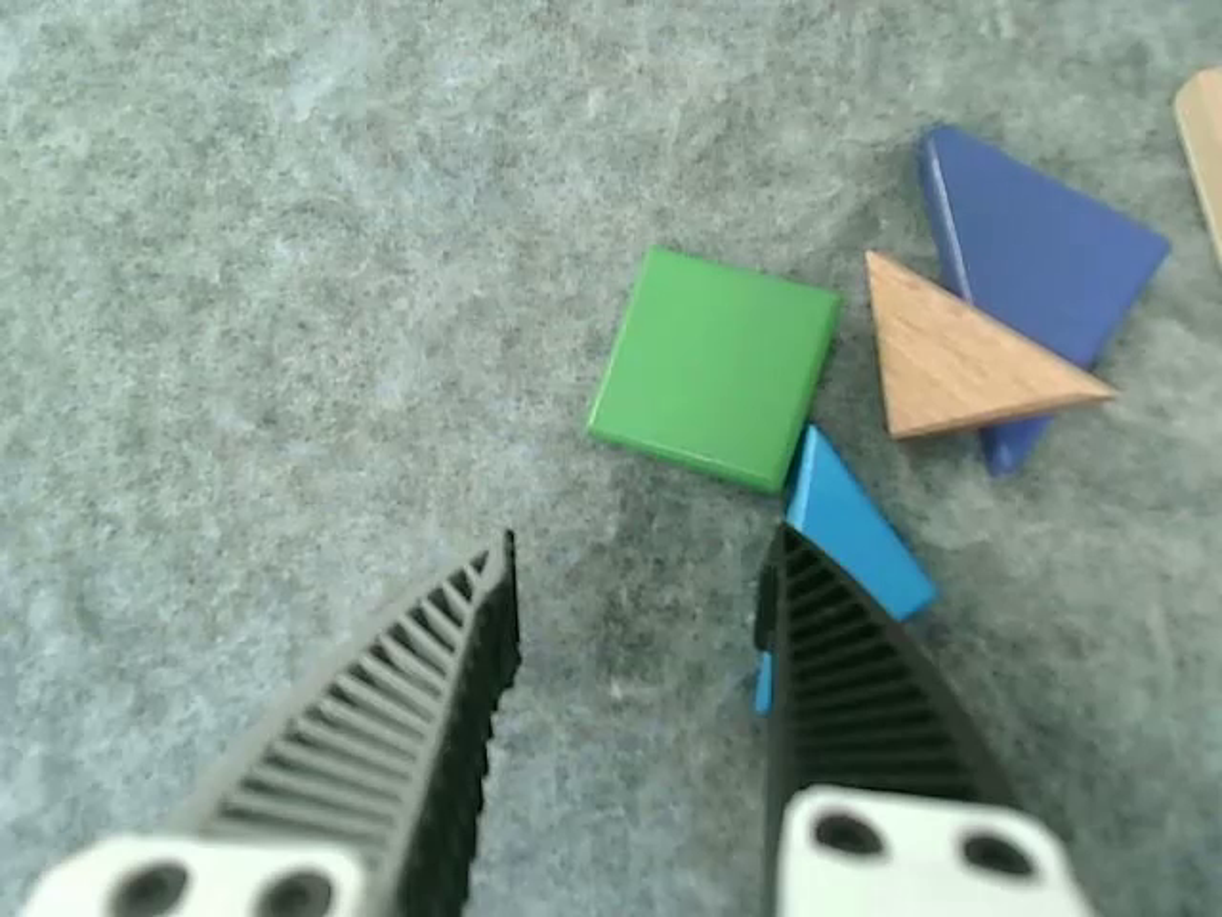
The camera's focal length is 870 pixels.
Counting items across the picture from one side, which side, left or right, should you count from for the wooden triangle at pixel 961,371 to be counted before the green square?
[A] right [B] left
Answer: [A]
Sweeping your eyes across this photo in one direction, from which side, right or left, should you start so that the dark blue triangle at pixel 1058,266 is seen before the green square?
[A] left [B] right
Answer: [B]
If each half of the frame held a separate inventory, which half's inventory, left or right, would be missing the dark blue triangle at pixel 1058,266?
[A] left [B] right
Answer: [A]
